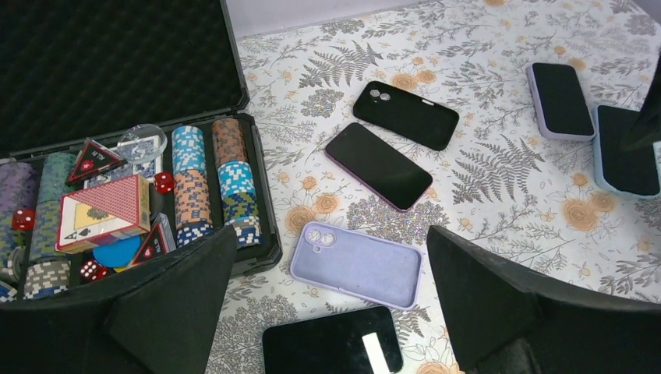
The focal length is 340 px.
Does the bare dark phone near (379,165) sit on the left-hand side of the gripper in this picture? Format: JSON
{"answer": false}
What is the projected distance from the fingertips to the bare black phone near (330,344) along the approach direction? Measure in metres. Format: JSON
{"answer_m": 0.024}
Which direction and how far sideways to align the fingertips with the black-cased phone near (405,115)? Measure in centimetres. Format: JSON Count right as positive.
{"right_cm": 11.4}
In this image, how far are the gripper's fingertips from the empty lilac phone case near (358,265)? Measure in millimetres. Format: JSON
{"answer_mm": 269}
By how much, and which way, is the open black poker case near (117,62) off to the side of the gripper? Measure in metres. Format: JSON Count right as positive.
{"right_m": -0.282}
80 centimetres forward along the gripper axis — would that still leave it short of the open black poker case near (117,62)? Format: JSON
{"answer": false}
